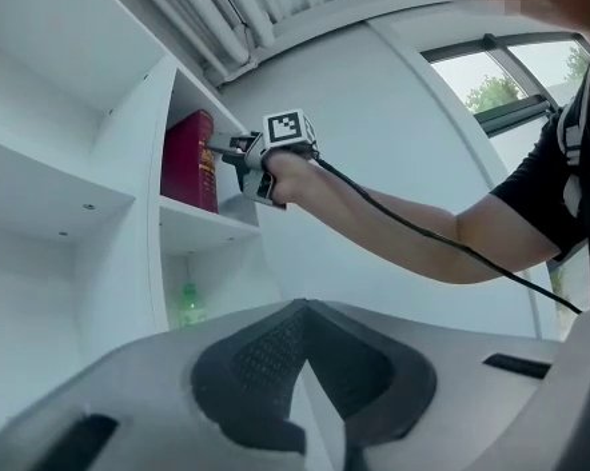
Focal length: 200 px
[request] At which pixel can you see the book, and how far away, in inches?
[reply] [187, 158], 14.7 inches
